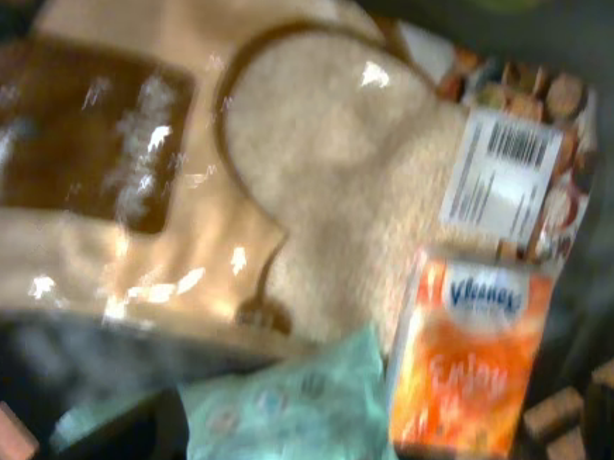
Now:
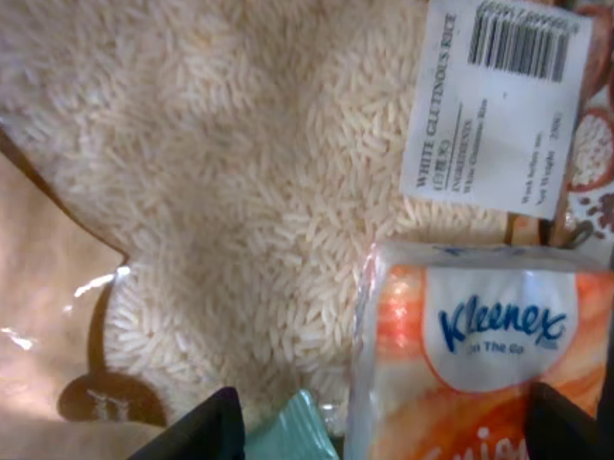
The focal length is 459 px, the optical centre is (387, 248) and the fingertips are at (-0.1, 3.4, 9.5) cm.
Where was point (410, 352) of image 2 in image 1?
[434, 302]
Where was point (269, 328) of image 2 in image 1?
[356, 284]
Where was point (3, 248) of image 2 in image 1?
[220, 222]
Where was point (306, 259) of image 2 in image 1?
[381, 249]
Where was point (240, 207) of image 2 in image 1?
[349, 217]
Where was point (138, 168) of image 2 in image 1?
[297, 188]
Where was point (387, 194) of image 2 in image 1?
[432, 219]
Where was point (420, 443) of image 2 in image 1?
[433, 350]
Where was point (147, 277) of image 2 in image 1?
[295, 247]
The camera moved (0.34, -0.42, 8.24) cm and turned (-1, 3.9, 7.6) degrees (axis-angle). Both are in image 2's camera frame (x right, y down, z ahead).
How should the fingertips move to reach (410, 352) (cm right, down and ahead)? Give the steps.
In image 1: (434, 302)
Lens distortion: small
With the camera's turn undone = (434, 302) rotated by (1, -3.9, -7.6) degrees = (409, 289)
Disparity in y = 289 - 352 = -63 px
Pixels from centre = 289 - 248 = 41 px
Depth = (focal length · move down - pixels from centre · move ahead) / disparity = (459 · (-0.42) - 41 · 8.24) / (-63) = (-192.78 - 337.84) / (-63) = -530.62 / (-63) = 8.4 cm
Right of the camera = (x - centre x) · depth / focal length = (410 - 387) · 8.4 / 459 = 0.4 cm
Down from the camera = (y - centre y) · depth / focal length = (352 - 248) · 8.4 / 459 = 1.9 cm
From the fingertips = (right, down, depth) - fingertips = (0.4, 1.9, 8.4) - (-0.1, 3.4, 9.5) = (0.5, -1.5, -1.1) cm
If I closed now, would that point be between the fingertips? maybe
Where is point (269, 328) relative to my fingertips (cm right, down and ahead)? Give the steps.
In image 1: (356, 284)
Lens distortion: small
With the camera's turn undone = (356, 284) rotated by (1, -3.9, -7.6) degrees = (329, 282)
Disparity in x = 329 - 269 = 60 px
Pixels from centre = 329 - 387 = -58 px
Depth = (focal length · move right - pixels from centre · move ahead) / disparity = (459 · 0.34 - (-58) · 8.24) / 60 = (156.06 - (-477.92)) / 60 = 633.98 / 60 = 10.6 cm
Right of the camera = (x - centre x) · depth / focal length = (269 - 387) · 10.6 / 459 = -2.7 cm
Down from the camera = (y - centre y) · depth / focal length = (328 - 248) · 10.6 / 459 = 1.8 cm
From the fingertips = (right, down, depth) - fingertips = (-2.7, 1.8, 10.6) - (-0.1, 3.4, 9.5) = (-2.6, -1.6, 1.1) cm
If I closed now, would that point be between the fingertips? no
